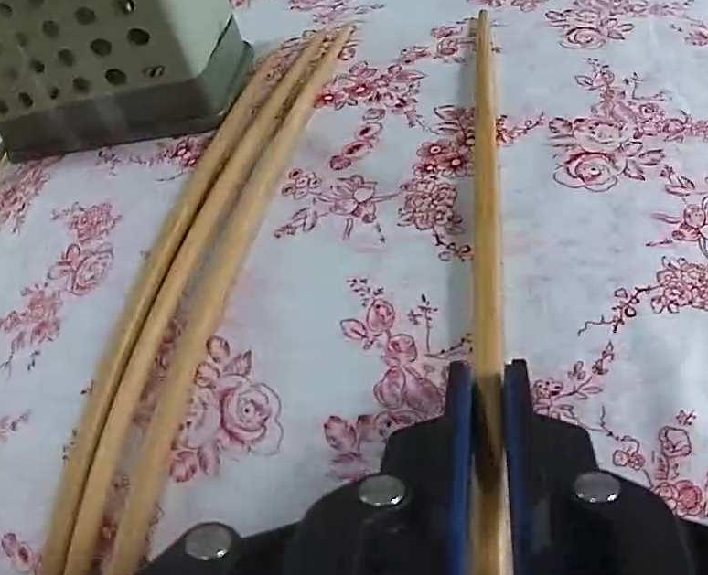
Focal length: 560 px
In terms of distance to the camera, between the single chopstick at x=483, y=196 and the spot at x=606, y=328 the larger belongs to the single chopstick at x=483, y=196.
In terms of distance to the camera, between the spot at x=201, y=329 and the spot at x=584, y=471 the larger belongs to the spot at x=201, y=329.
In terms of distance to the camera, between the spot at x=358, y=361 and the spot at x=555, y=459 the larger belongs to the spot at x=358, y=361.
A string stretched from the single chopstick at x=483, y=196 to the spot at x=201, y=329 would measure 0.09 m.
